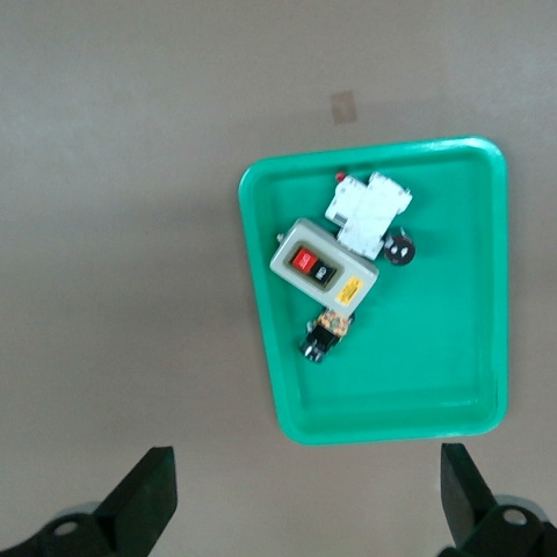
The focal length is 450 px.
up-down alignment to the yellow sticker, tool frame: 4 centimetres up
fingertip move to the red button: 2 centimetres to the left, then 6 centimetres up, then 28 centimetres forward
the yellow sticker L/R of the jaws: right
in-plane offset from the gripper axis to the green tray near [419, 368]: 10 centimetres to the right, then 7 centimetres down
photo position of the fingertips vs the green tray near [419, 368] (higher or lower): lower
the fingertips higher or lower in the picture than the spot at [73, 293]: lower
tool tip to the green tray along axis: 36 centimetres
